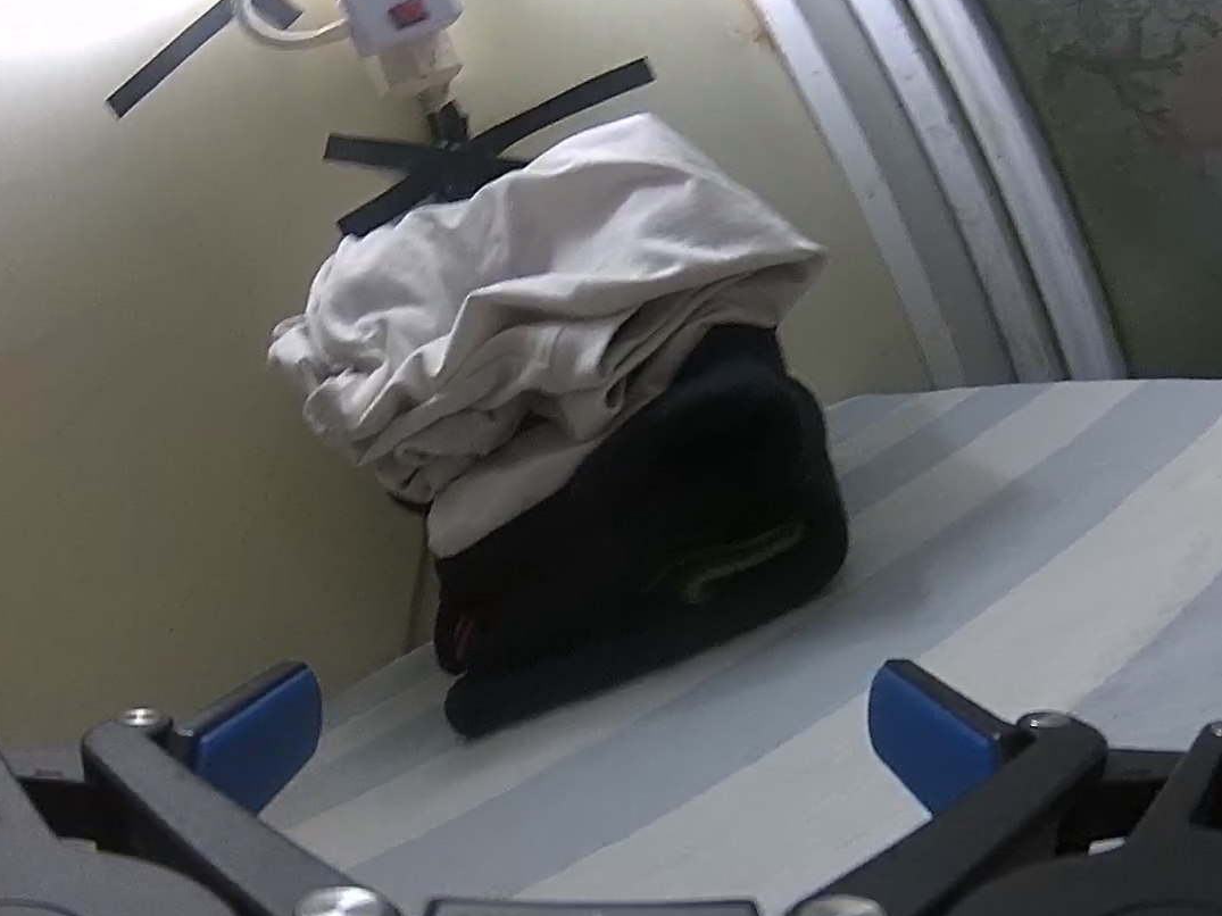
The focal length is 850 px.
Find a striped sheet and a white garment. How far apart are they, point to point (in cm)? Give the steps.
Striped sheet: pixel (1152, 560), depth ≈ 19.8 cm
White garment: pixel (545, 304), depth ≈ 31.2 cm
Offset across the image ≈ 19.6 cm
Depth offset = 31.2 - 19.8 = 11.4 cm
Straight-line distance = sqrt(offset across the image^2 + depth offset^2) = sqrt(19.6^2 + 11.4^2) = 22.7 cm
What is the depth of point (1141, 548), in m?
0.208
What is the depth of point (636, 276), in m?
0.304
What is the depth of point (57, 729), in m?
0.467
